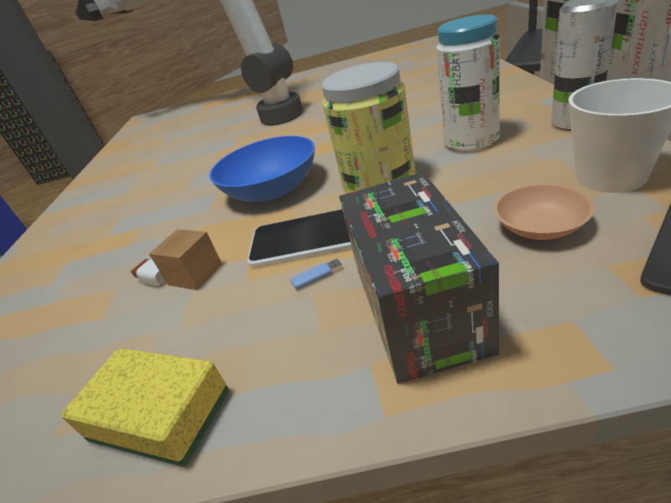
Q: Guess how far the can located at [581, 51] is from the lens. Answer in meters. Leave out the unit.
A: 0.453
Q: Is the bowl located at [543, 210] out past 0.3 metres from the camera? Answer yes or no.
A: yes
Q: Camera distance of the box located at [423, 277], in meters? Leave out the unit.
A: 0.241
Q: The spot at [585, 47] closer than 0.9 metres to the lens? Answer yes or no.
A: yes
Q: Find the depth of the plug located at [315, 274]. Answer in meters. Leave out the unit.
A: 0.387
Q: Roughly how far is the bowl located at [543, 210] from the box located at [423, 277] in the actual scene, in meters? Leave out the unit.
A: 0.214
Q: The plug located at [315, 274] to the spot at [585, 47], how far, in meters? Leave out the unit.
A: 0.375
